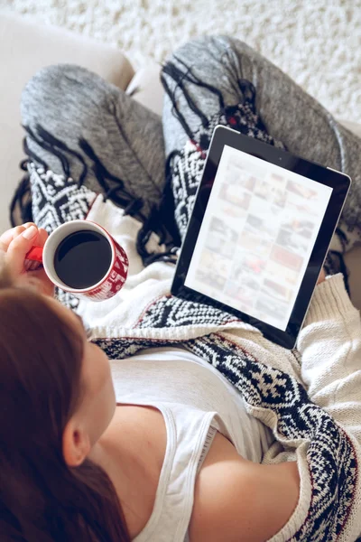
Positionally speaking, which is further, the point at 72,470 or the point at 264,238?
the point at 264,238

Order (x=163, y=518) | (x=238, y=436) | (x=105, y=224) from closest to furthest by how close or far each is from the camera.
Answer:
1. (x=163, y=518)
2. (x=238, y=436)
3. (x=105, y=224)

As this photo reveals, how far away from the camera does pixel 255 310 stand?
0.78m

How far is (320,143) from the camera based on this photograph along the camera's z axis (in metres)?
0.87

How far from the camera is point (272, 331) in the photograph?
0.77 m

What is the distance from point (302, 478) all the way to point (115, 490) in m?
0.21

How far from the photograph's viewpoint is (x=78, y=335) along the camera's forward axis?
481 mm

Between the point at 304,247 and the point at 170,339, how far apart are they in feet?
0.71

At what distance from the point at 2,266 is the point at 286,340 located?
39 centimetres

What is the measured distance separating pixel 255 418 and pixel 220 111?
0.46 meters

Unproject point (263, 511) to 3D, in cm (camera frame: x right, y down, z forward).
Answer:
(9, 25, 58)

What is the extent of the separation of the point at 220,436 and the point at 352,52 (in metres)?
1.01

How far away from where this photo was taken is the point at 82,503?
1.61 feet

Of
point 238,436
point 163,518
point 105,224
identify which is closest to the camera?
point 163,518

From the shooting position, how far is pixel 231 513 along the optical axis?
56cm

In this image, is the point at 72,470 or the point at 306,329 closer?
the point at 72,470

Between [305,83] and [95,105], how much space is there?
627 millimetres

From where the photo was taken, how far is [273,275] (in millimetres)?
756

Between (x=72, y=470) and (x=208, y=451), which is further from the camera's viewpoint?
(x=208, y=451)

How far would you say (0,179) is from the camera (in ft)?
3.15

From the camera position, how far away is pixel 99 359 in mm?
507

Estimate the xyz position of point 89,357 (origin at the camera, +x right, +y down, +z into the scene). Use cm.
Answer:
(-8, 8, 50)

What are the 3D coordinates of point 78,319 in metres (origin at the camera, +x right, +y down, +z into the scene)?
(-0.09, 0.04, 0.51)
